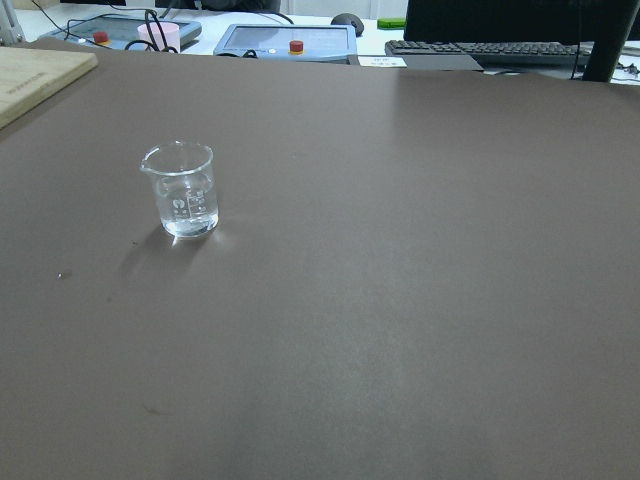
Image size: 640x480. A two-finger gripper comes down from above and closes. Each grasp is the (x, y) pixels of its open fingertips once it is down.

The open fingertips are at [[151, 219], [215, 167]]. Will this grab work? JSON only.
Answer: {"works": true}

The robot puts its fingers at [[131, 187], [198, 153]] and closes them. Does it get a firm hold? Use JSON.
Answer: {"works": false, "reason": "slips"}

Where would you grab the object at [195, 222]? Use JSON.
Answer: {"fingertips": [[132, 198], [230, 184]]}

